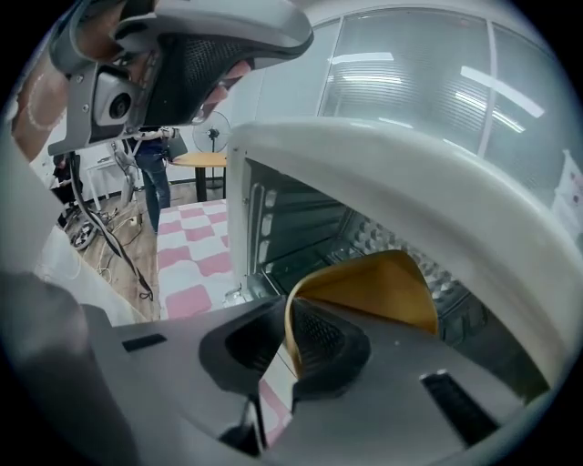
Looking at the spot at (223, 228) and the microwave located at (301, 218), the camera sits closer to the microwave located at (301, 218).
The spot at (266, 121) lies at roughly 0.08 meters from the camera.
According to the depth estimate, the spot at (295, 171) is 0.07 meters from the camera.
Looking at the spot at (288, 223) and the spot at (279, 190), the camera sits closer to the spot at (279, 190).
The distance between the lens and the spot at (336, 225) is 0.28 meters.
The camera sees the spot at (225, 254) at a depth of 0.31 meters.
